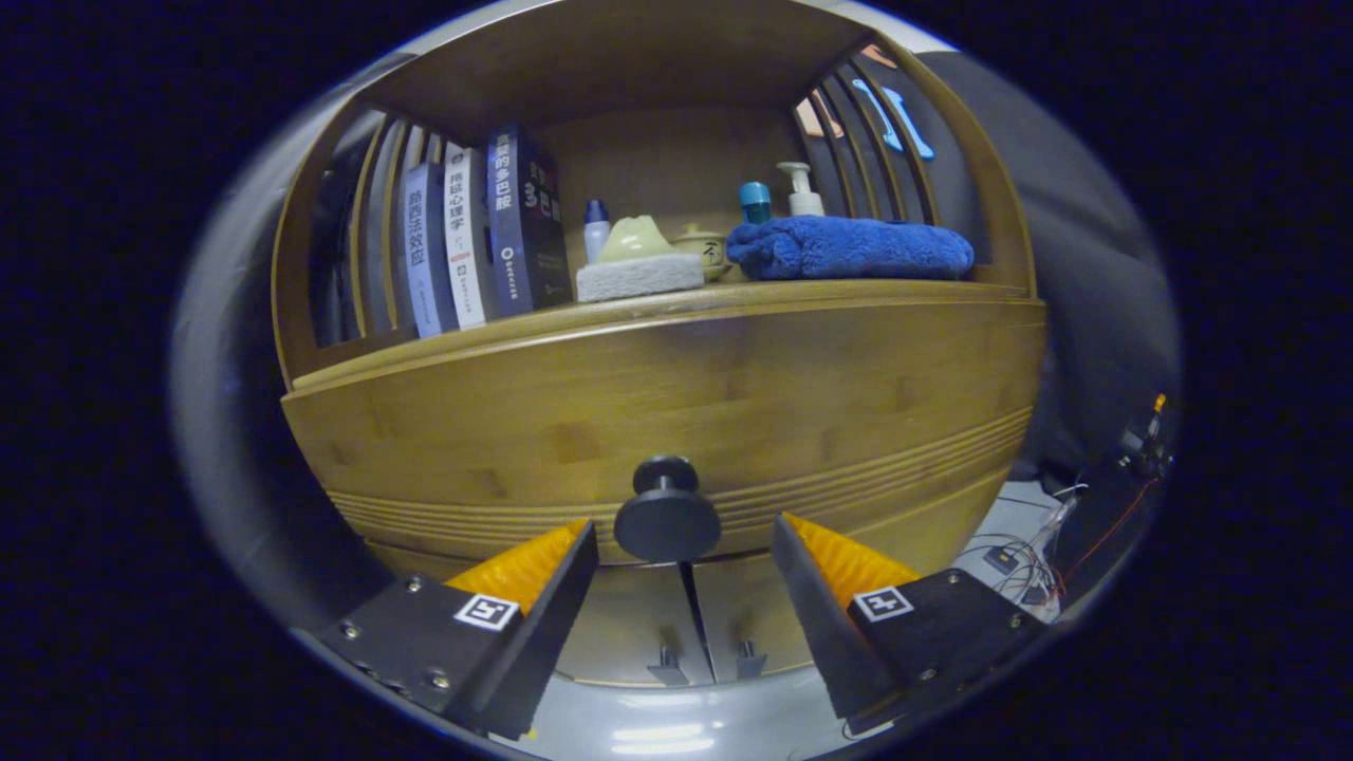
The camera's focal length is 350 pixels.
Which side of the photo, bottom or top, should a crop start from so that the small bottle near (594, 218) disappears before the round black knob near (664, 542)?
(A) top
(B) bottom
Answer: A
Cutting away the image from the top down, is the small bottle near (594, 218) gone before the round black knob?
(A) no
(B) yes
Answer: B
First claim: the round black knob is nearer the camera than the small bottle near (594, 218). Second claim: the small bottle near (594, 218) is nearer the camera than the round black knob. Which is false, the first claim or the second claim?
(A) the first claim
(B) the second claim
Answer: B
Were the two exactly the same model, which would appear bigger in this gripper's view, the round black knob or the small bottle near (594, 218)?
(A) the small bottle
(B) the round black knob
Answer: B
